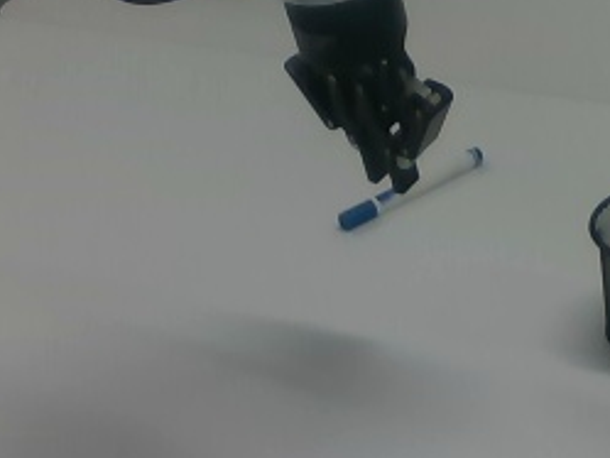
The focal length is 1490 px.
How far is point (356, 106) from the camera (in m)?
1.009
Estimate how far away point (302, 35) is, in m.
0.942
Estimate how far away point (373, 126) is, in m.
0.995
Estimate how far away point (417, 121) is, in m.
0.966
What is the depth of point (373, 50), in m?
0.941
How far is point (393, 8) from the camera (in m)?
0.941
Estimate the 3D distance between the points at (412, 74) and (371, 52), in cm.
4.0
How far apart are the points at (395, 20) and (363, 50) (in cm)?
2.9
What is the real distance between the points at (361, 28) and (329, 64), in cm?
3.5
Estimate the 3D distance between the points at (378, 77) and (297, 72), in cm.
8.3
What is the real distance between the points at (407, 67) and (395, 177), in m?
0.097
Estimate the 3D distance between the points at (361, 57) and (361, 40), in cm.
1.3
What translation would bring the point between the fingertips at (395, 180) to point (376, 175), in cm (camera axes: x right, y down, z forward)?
-1.4, -0.3, 0.0
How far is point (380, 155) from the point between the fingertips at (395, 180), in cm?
2.0
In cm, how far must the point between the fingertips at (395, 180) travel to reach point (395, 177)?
2.5
